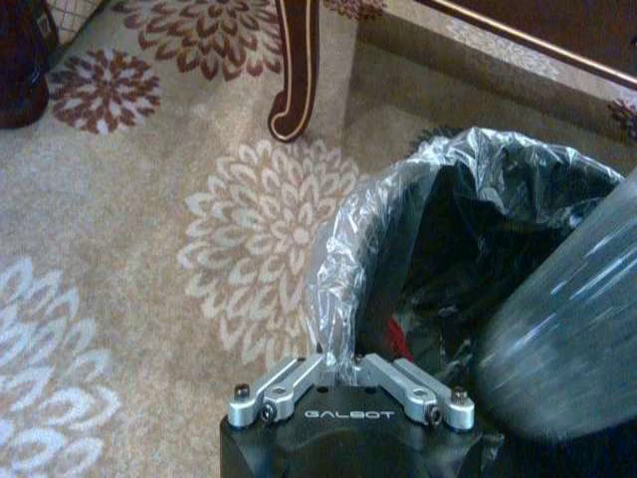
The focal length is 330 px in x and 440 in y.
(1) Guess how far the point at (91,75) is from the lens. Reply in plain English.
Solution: Approximately 69.3 centimetres.
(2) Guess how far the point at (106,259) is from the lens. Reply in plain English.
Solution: Approximately 52.7 centimetres.
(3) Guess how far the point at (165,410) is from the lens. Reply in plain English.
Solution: Approximately 44.9 centimetres.
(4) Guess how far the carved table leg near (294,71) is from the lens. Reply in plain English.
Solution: Approximately 62.7 centimetres.
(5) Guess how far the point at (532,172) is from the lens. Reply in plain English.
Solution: Approximately 19.8 centimetres.
